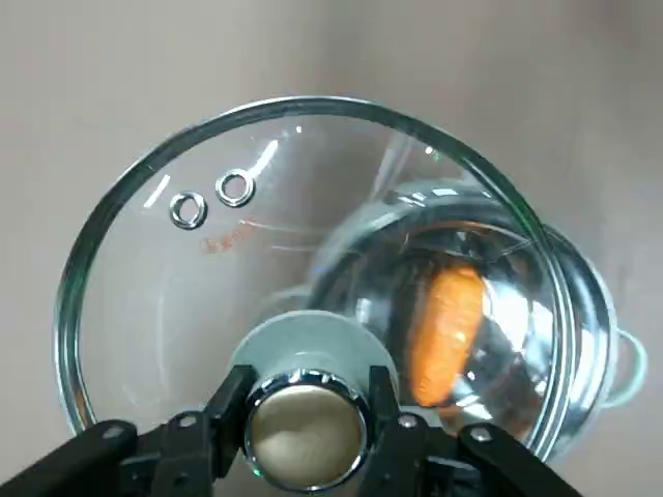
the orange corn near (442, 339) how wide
Approximately 0.032 m

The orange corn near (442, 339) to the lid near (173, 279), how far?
Approximately 0.165 m

